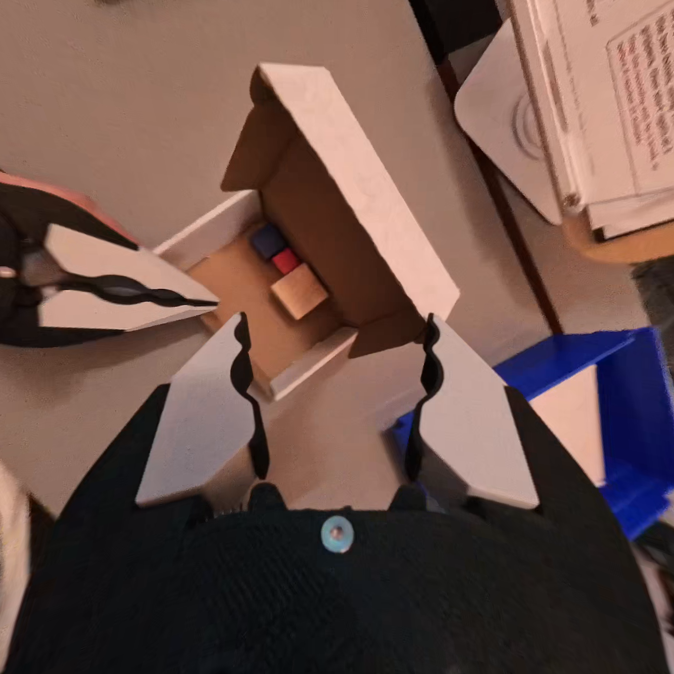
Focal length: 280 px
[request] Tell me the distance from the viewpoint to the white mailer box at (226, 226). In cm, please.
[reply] 24.9 centimeters.
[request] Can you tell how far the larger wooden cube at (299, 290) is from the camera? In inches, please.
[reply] 10.4 inches.
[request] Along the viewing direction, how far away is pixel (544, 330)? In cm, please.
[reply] 39.5 centimeters.
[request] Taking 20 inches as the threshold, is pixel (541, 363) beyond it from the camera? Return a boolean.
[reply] False
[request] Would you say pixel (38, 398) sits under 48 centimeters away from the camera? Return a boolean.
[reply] True
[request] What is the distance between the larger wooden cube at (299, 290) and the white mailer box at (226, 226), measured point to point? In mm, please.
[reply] 84 millimeters.
